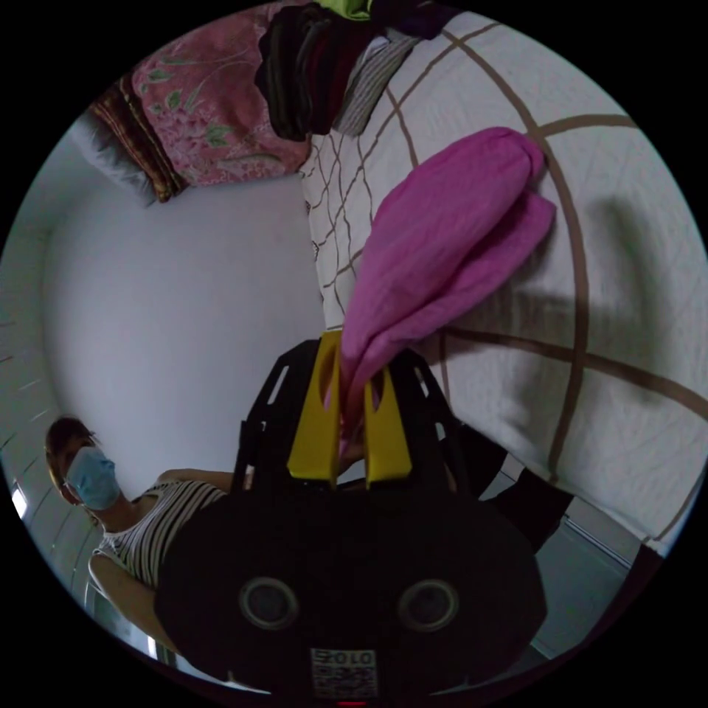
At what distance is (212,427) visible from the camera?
1.077 metres

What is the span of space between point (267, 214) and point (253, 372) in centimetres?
94.4

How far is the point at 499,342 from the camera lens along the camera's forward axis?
23.7 cm

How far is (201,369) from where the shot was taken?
1.009 m

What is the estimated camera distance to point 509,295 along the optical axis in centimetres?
19.9

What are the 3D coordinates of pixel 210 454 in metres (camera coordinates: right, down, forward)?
(-0.957, 0.601, 1.092)

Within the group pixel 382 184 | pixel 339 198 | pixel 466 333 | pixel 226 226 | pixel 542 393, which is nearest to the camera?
pixel 542 393

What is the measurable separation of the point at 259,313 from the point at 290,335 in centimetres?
21.9

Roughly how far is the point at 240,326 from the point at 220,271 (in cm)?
34.1

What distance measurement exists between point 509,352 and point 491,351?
1.08 inches

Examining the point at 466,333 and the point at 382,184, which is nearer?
the point at 466,333

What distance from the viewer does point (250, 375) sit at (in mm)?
1114

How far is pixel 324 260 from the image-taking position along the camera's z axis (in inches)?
39.92

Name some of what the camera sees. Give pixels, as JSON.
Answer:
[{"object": "matching sticker", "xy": [344, 672]}]

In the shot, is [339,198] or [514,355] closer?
[514,355]

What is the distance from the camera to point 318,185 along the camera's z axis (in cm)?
84.4

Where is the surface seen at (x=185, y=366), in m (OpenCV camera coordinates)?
(-0.992, 0.023, 0.970)

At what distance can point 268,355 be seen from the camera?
113.4 centimetres
